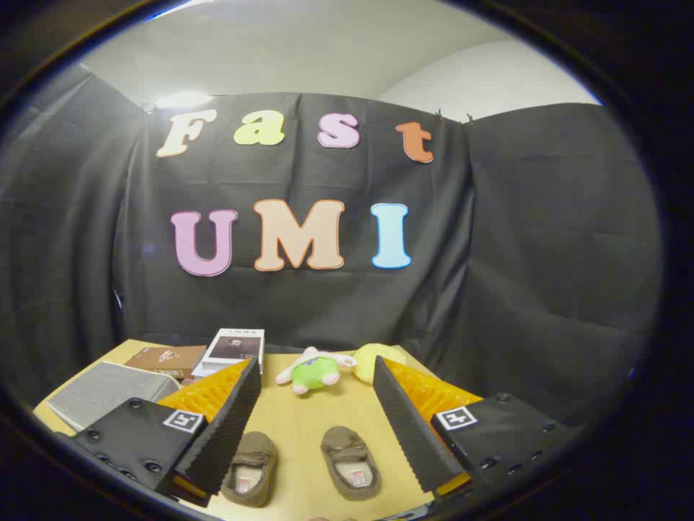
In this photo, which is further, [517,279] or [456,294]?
[456,294]

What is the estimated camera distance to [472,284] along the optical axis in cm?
99.9

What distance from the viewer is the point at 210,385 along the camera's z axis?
0.297ft

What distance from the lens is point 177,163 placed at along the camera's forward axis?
829 mm

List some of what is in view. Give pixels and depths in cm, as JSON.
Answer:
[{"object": "white book", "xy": [233, 349], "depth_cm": 60.3}, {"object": "brown box", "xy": [166, 358], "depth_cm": 53.5}, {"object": "desk", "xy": [296, 426], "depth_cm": 41.4}]

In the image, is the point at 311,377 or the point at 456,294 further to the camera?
the point at 456,294

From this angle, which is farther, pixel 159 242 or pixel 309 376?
pixel 159 242

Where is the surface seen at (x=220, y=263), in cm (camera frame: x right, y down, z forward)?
(-54.1, 0.8, 92.2)

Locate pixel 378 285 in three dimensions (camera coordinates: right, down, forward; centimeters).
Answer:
(13.8, 12.3, 102.0)

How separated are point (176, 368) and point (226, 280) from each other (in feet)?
1.728

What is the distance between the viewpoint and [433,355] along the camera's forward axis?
1.058 m

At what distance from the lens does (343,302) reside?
3.306 ft

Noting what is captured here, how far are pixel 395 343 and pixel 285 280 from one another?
61.0 cm

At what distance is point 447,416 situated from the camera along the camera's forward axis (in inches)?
2.57

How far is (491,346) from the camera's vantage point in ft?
2.653

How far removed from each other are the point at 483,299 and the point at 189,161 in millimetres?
1526

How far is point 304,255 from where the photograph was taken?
98.2 centimetres

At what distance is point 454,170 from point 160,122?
1603 millimetres
